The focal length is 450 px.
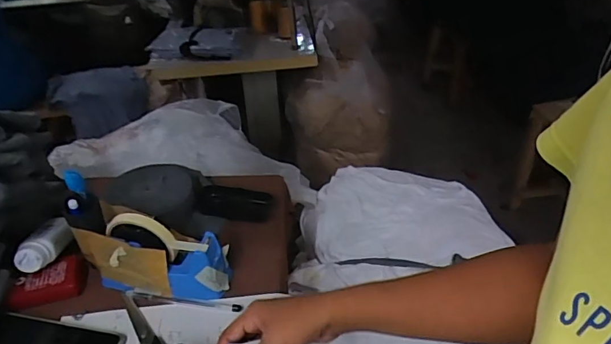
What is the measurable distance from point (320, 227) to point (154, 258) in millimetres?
370

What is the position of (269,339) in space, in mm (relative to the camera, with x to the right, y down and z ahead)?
(-34, 157, 427)

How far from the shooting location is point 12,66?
1.80 metres

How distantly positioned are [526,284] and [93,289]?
494mm

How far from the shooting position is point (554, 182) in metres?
1.71

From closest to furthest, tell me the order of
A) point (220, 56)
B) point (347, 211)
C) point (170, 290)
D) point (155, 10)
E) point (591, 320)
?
point (591, 320), point (170, 290), point (347, 211), point (220, 56), point (155, 10)

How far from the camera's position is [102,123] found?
1842 millimetres

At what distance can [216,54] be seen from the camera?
1400 millimetres

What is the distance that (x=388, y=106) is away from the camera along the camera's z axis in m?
1.41

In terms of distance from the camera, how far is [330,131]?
139.8cm

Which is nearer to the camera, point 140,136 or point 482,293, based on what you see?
point 482,293

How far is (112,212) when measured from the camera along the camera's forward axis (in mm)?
576

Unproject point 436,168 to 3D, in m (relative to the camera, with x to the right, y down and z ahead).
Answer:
(0.638, -0.017, 2.202)

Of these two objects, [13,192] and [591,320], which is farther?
[13,192]

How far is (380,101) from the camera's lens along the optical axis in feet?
4.48

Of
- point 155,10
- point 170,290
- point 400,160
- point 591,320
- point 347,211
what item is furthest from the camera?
point 400,160

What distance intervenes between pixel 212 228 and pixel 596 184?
531 mm

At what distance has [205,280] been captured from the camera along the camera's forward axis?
0.55 meters

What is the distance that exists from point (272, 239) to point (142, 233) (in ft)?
0.61

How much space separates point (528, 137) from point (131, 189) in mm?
1460

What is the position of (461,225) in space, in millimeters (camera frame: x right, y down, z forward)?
(292, 101, 845)

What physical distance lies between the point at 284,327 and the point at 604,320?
29.3 centimetres
